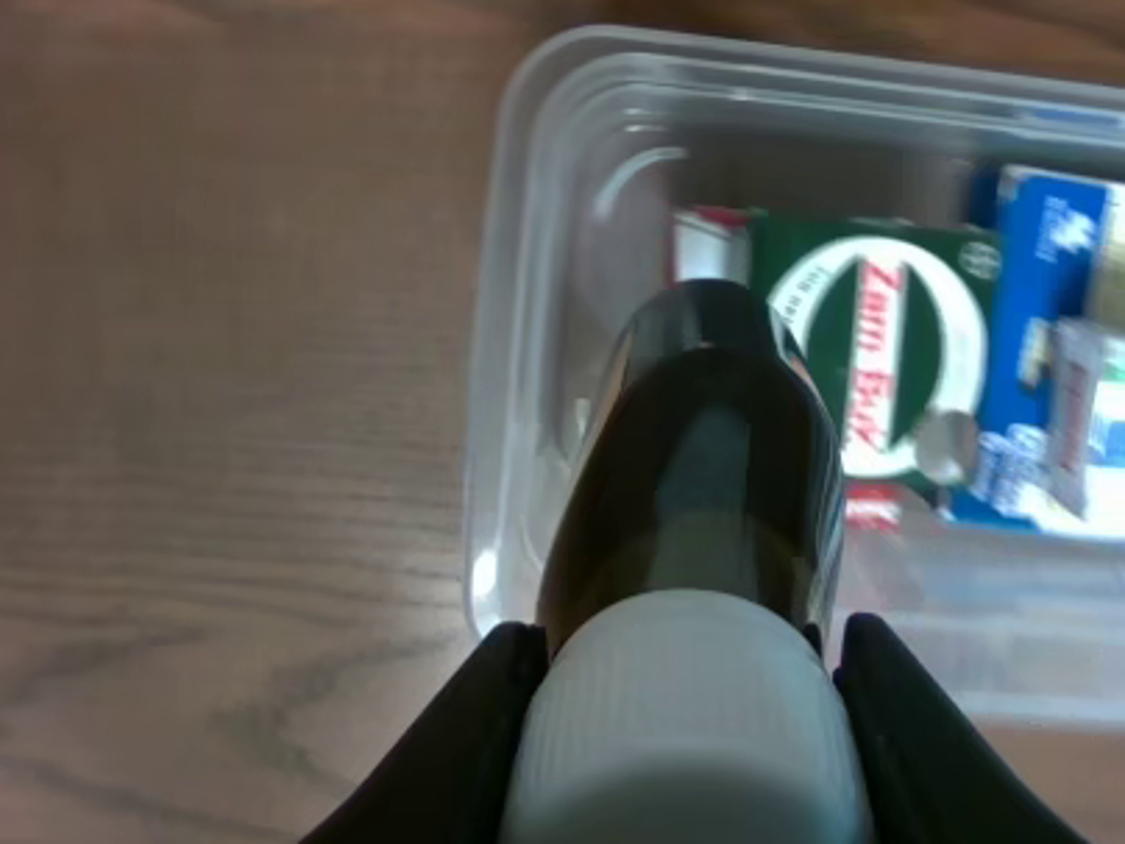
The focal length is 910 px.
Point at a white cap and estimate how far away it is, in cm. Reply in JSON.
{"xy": [686, 736], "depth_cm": 6.8}
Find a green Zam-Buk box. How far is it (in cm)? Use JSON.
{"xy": [875, 288], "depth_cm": 20.9}
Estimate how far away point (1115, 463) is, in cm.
23.1
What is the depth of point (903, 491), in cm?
22.6
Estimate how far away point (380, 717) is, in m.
0.292
